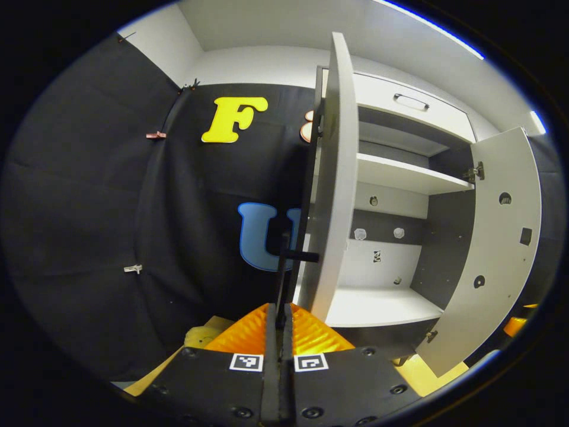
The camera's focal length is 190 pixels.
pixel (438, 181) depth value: 37.3 cm
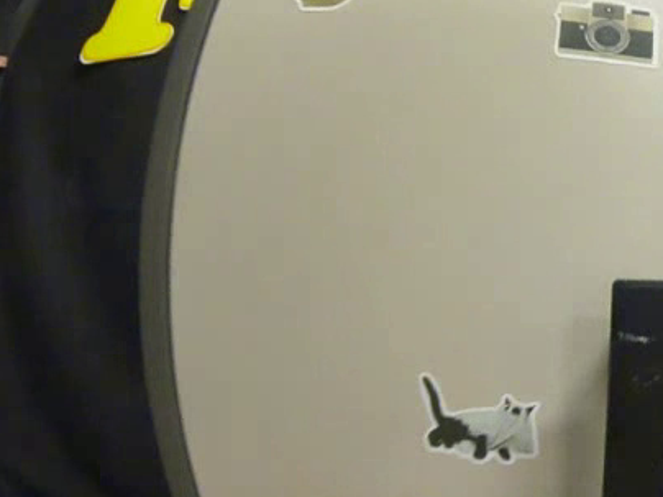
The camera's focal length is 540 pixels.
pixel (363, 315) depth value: 22.9 cm
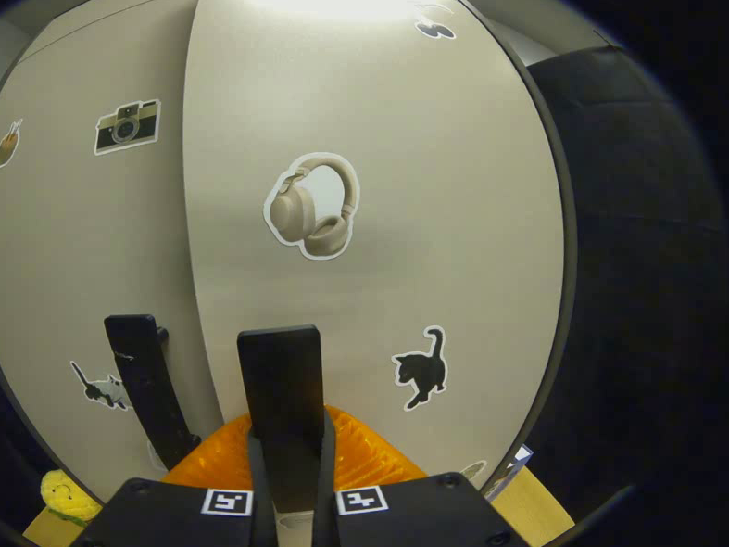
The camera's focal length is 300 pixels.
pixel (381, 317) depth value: 14.4 cm
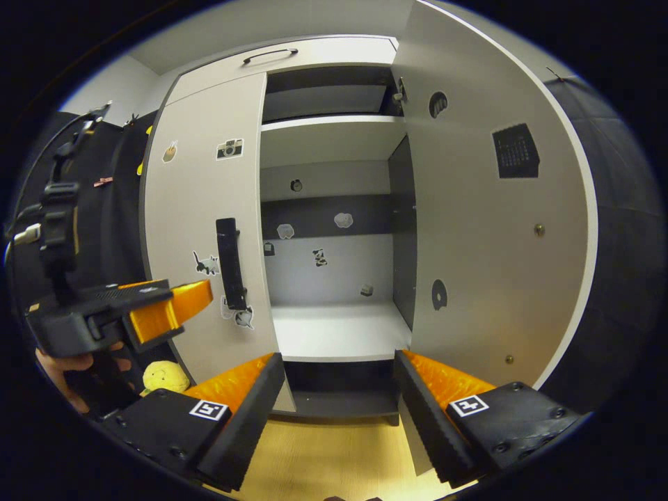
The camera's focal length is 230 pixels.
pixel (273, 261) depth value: 57.9 cm
